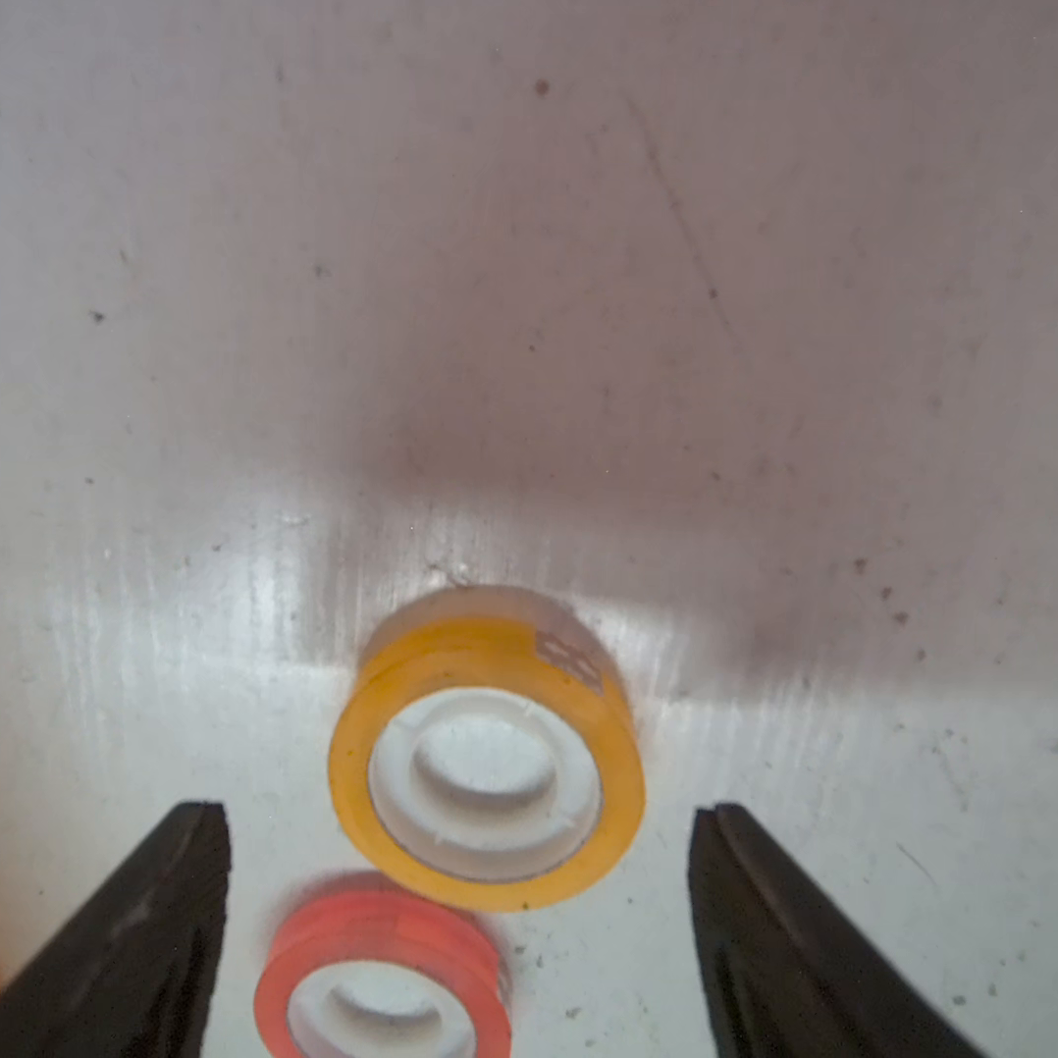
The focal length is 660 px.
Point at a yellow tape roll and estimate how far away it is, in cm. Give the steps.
Pixel: (494, 667)
Endpoints: (332, 792), (635, 736)
Size in the image = √((635 - 332)² + (792 - 736)²) = 308 px
Real size ≈ 5.3 cm
Depth = focal length × real size / size in the image = 660 × 5.3 / 308 = 11.4 cm
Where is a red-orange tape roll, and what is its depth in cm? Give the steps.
Pixel: (382, 978)
Endpoints: (263, 974), (502, 974)
Size in the image = 502 - 263 = 239 px
Real size ≈ 4.9 cm
Depth = focal length × real size / size in the image = 660 × 4.9 / 239 = 13.5 cm
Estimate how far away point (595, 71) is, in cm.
8.4
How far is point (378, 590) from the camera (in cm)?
11.1
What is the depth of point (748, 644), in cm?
10.9
